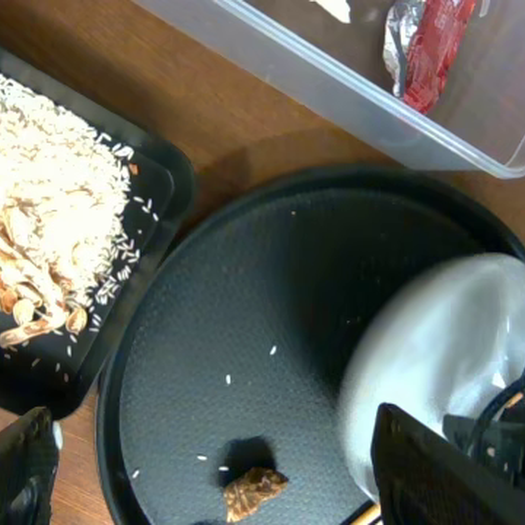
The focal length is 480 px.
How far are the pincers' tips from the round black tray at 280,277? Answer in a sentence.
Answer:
From the end effector fingertips to the round black tray at 280,277 it is 252 mm.
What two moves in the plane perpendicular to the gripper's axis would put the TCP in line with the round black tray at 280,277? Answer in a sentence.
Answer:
In gripper coordinates, pointing the fingers straight at the round black tray at 280,277 calls for a shift of 45 mm to the right and 87 mm down.
